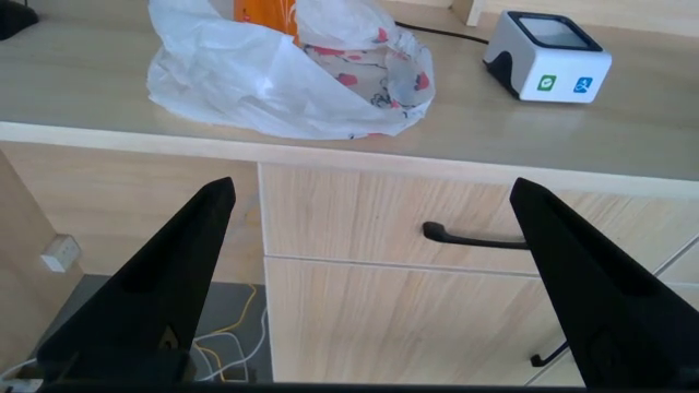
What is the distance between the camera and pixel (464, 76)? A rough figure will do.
17 inches, roughly.
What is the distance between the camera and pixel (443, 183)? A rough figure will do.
Pixel (443, 183) sits about 13 inches away.
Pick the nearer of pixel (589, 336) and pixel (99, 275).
Pixel (589, 336) is nearer the lens.
